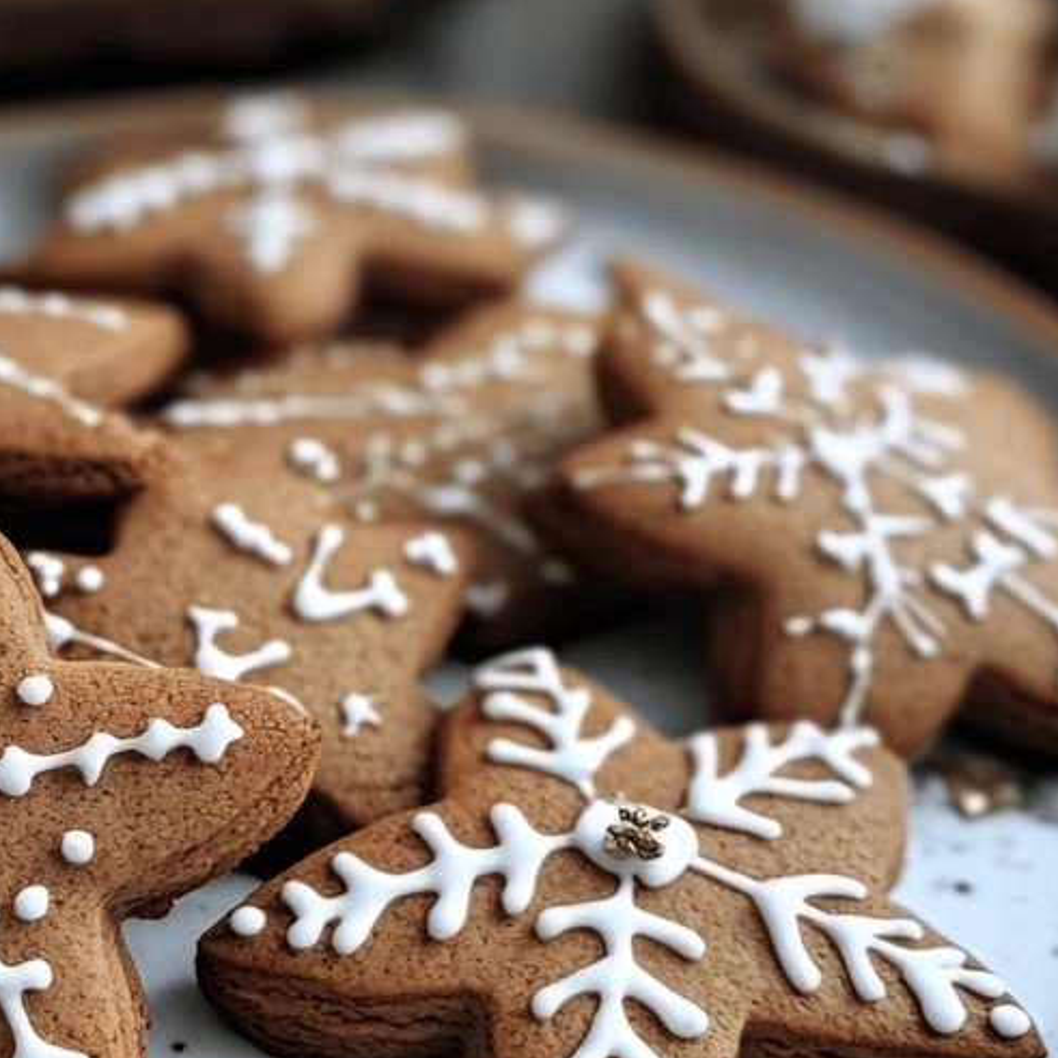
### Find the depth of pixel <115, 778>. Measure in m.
about 0.372m

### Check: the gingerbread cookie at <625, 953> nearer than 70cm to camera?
yep

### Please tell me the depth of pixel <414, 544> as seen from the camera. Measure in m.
about 0.415m

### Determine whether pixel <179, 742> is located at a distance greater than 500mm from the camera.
nope

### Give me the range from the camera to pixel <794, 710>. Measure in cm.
about 40.6cm

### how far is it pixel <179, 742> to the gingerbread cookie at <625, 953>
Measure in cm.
about 4.8cm

